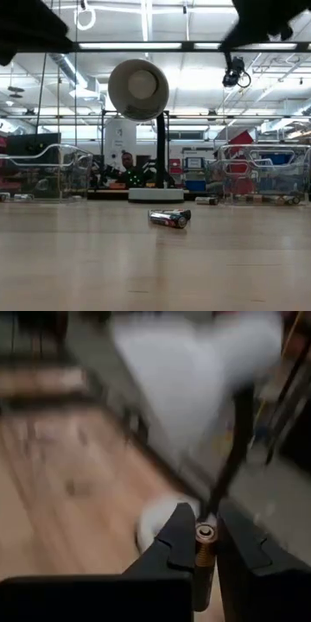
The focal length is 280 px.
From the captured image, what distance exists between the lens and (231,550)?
0.236 feet

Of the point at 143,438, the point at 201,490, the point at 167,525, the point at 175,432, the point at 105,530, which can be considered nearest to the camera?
the point at 167,525

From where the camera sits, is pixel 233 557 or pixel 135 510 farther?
pixel 135 510

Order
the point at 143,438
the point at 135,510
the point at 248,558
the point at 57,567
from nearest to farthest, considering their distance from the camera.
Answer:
1. the point at 248,558
2. the point at 57,567
3. the point at 135,510
4. the point at 143,438

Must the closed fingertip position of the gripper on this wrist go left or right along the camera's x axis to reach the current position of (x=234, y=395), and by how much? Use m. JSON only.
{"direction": "right", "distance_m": 0.057}

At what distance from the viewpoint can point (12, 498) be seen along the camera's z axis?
17.15 inches

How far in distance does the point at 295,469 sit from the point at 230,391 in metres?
2.435

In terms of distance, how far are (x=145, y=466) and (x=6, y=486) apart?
0.802 feet

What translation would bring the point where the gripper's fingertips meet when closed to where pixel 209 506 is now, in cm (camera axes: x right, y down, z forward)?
(6.3, 4.1, 30.3)

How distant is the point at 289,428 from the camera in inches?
103.52

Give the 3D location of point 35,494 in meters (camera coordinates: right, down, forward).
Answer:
(-0.186, 0.044, 0.450)

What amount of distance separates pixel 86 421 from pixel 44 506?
0.263 m

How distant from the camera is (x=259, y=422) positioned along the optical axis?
112.42 inches

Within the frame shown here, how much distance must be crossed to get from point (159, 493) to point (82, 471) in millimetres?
144

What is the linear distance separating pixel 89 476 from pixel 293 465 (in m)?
2.273

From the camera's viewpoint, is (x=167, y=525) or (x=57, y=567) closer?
(x=167, y=525)

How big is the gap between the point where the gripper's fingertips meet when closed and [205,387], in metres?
0.144

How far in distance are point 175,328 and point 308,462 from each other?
2.391 meters

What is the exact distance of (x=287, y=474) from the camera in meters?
2.307

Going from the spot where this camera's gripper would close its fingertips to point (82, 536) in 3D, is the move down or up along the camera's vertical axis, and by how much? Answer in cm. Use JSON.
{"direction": "down", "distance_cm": 8.1}

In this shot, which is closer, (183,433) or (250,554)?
(250,554)

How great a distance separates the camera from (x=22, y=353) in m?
0.829

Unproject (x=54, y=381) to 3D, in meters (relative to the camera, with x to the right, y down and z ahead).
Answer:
(-0.259, -0.218, 0.736)

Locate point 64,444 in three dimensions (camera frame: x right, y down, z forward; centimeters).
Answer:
(-17.5, -4.3, 56.1)

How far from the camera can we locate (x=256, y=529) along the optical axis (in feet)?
0.258

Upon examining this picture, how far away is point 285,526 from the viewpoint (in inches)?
70.97

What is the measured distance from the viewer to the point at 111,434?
2.053ft
